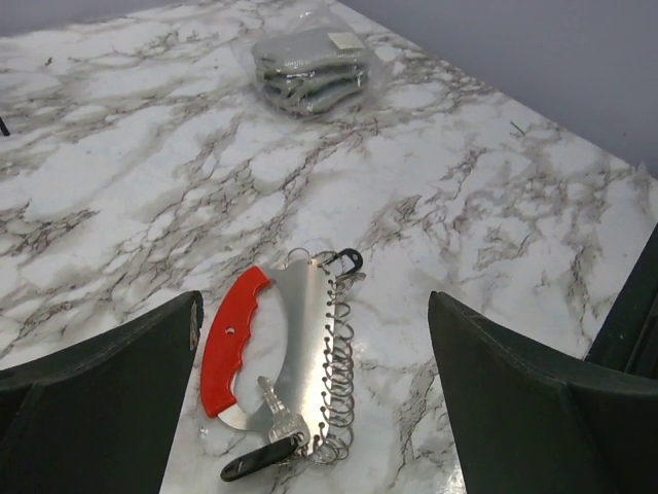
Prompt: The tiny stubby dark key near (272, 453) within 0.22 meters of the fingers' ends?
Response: Yes.

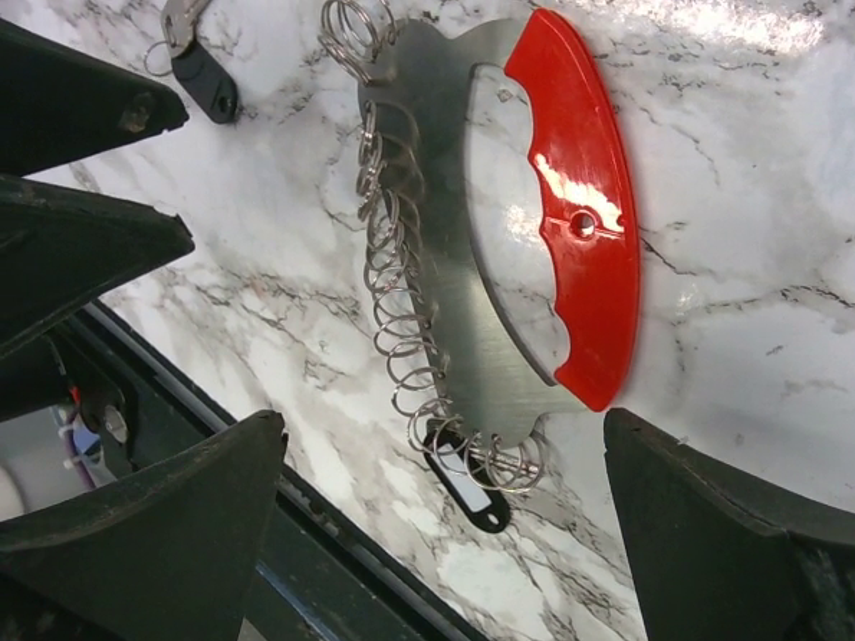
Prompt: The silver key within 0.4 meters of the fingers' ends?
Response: Yes.

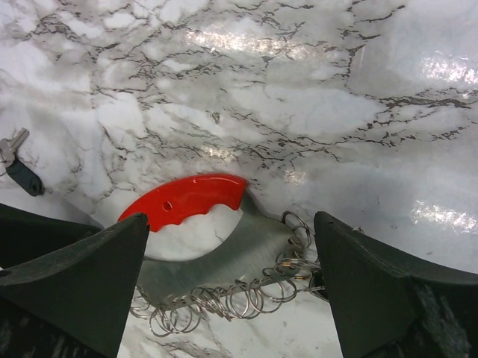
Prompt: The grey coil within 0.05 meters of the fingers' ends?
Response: No.

